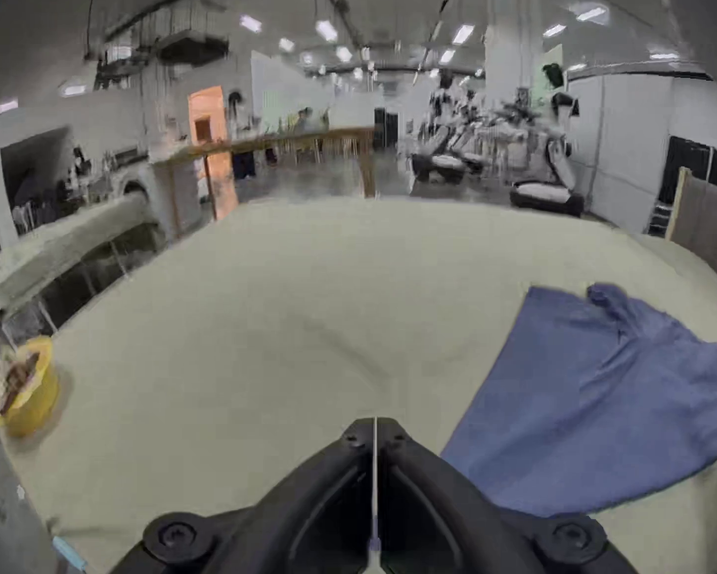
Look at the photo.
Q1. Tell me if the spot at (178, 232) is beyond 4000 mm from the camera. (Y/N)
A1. N.

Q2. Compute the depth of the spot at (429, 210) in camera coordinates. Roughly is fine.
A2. Its depth is about 85 cm.

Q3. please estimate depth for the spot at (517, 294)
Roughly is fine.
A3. Depth: 43 cm.

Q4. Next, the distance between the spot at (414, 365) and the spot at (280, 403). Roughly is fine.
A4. About 16 cm apart.

